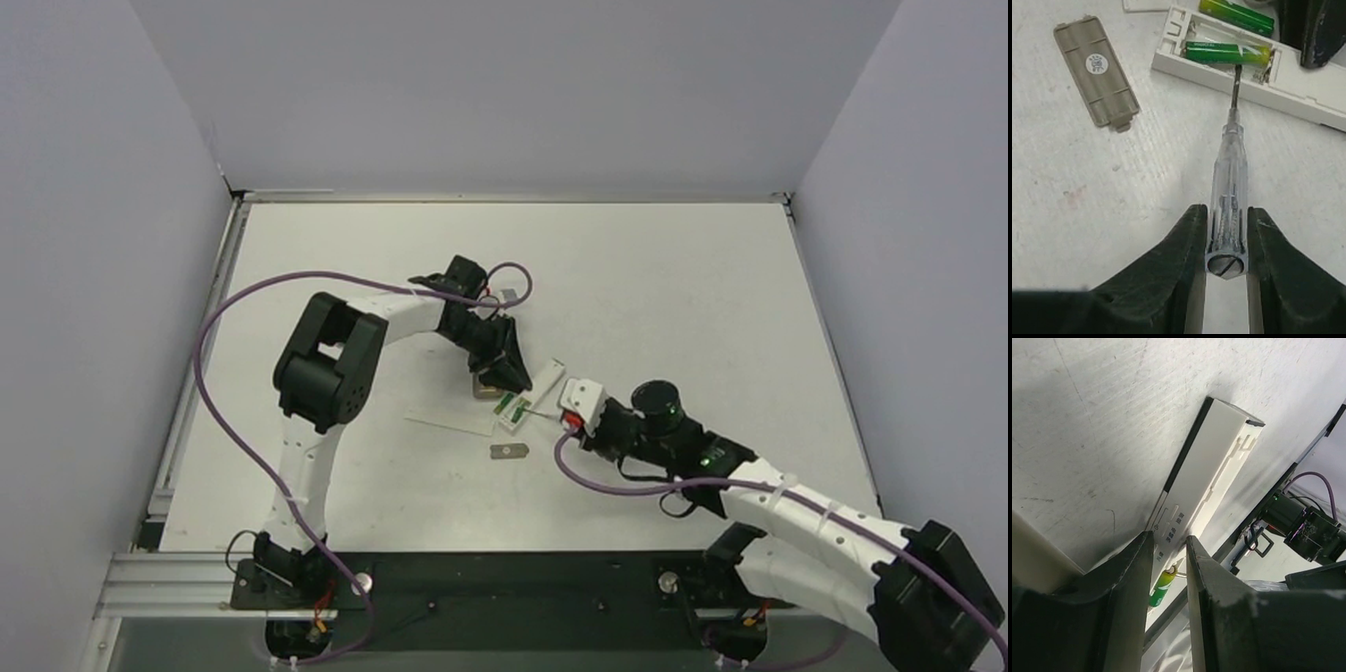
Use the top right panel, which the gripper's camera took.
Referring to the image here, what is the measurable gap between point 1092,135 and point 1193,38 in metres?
0.075

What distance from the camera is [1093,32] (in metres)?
0.236

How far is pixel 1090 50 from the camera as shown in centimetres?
23.4

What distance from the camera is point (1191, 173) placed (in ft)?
0.765

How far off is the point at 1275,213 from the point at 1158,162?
0.068m

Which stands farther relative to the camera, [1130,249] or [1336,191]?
[1336,191]

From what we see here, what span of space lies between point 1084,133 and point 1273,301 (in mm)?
172

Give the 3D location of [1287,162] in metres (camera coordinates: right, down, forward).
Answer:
(0.060, -0.002, 0.242)

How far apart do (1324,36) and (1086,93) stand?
122mm

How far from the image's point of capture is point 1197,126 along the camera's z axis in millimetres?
238

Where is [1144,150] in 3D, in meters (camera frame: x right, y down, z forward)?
(-0.017, -0.008, 0.232)

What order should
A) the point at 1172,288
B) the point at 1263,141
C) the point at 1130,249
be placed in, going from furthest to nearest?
the point at 1263,141
the point at 1130,249
the point at 1172,288

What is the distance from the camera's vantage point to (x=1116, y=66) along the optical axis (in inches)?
9.25

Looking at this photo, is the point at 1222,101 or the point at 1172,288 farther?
the point at 1222,101

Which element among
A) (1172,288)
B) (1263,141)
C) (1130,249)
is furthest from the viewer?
(1263,141)

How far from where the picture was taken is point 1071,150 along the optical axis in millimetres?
226

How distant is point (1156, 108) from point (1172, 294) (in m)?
0.168

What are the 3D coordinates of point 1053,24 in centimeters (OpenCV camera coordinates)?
(-6.3, -7.3, 23.6)

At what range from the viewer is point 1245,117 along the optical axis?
0.243 meters

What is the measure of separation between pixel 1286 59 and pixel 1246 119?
3.8 cm

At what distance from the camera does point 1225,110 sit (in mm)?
242

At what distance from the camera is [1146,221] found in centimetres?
22.6

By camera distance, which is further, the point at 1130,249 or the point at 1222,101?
the point at 1222,101
